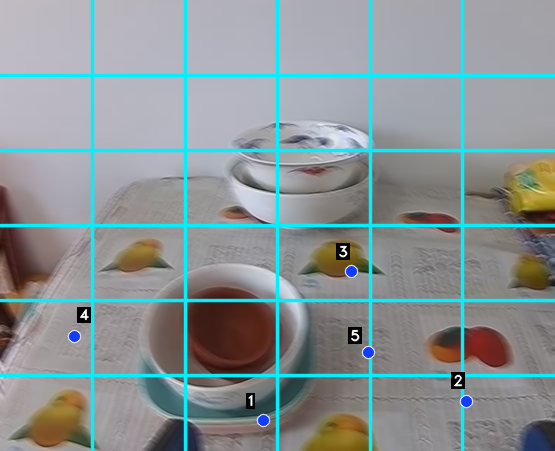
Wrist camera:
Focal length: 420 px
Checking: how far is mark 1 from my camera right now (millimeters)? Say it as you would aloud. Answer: Two hundred seventy-four millimetres.
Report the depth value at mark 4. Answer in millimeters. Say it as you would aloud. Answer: Three hundred ninety-nine millimetres.
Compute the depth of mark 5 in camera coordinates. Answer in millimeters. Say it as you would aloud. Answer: Three hundred sixty-seven millimetres.
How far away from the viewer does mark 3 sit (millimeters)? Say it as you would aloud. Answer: Four hundred sixty-nine millimetres.
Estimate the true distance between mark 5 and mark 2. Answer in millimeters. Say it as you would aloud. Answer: One hundred millimetres.
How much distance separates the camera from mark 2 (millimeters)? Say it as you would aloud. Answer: Three hundred twelve millimetres.
